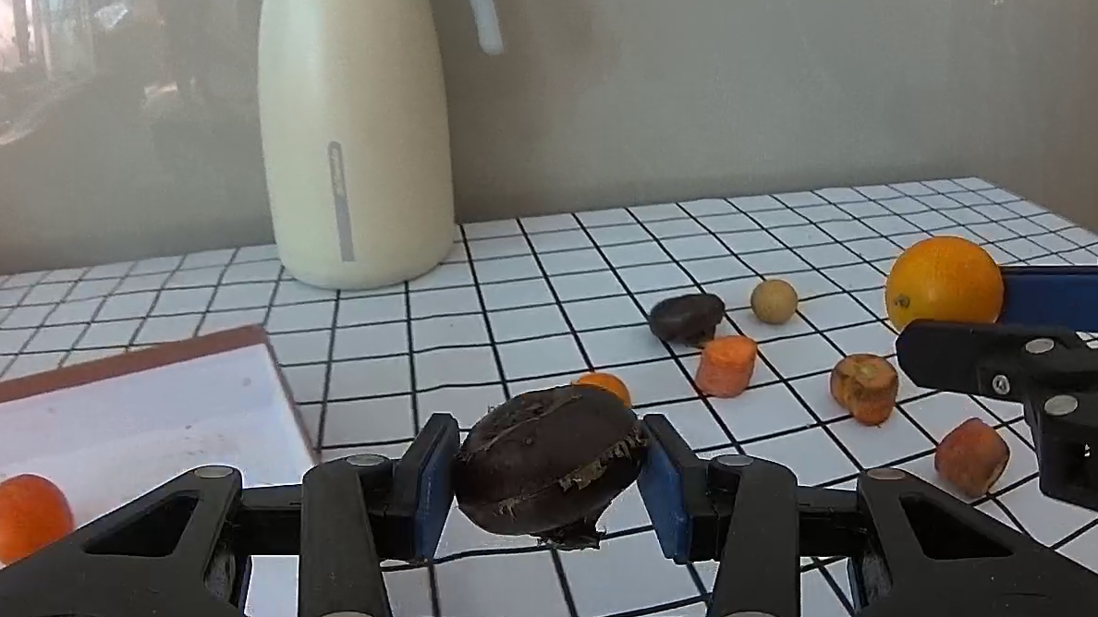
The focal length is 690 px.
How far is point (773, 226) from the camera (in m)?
0.550
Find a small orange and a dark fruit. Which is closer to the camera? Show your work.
Small orange: pixel (947, 278), depth ≈ 16.8 cm
Dark fruit: pixel (680, 320), depth ≈ 37.2 cm
Comparison: 16.8 < 37.2
Answer: small orange
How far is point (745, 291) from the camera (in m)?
0.445
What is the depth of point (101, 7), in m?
0.466
